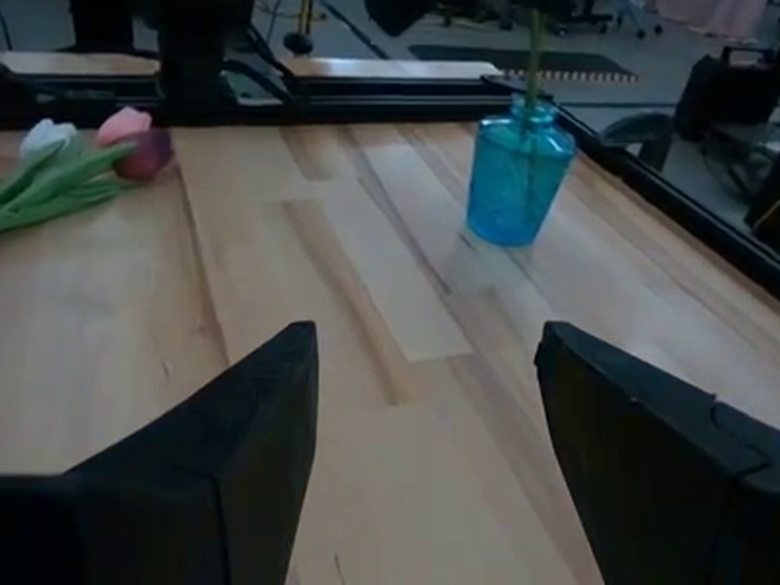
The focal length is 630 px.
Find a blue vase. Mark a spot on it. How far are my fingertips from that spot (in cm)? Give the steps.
Where the fingertips would meet: at (437, 348), depth ≈ 10.9 cm
Blue vase: at (518, 180), depth ≈ 43.0 cm
Forward = object depth - fingertip depth = 43.0 - 10.9 = 32.1 cm
Right of the fingertips ≈ 8.7 cm
Down from the fingertips ≈ -6.0 cm
Total distance = sqrt(forward^2 + right^2 + down^2) = sqrt(32.1^2 + 8.7^2 + (-6.0)^2) = 33.8 cm
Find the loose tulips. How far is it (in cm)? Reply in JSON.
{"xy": [43, 170], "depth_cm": 40.7}
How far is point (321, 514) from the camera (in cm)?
25.8
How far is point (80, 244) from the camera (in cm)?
38.3
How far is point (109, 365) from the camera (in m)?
0.31
